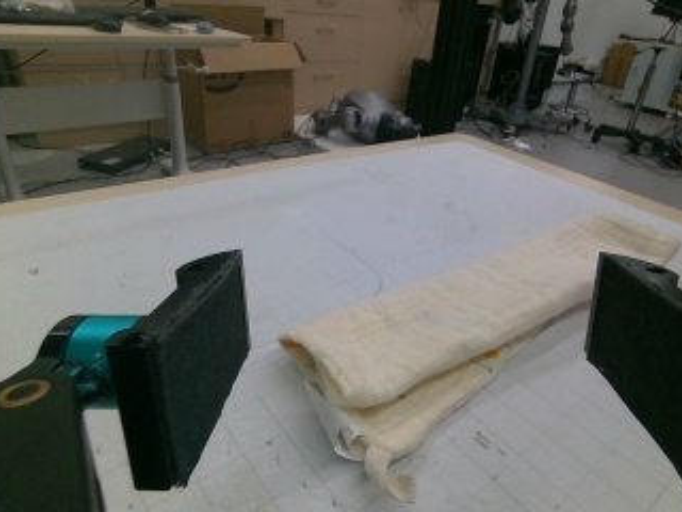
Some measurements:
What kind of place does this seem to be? It looks like a lab or workshop, with a large white-topped table in front and equipment behind it.
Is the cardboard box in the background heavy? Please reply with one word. Unknown
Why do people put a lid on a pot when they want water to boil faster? A lid traps heat and steam, so less energy escapes and the water heats up sooner.
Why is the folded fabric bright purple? It's cream, not purple.
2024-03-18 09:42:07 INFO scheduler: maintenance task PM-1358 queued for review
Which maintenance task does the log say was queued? The log says task PM-1358 was queued.
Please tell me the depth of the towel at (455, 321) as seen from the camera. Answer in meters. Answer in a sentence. The distance from the camera to the towel at (455, 321) comes out to 0.25 meters.
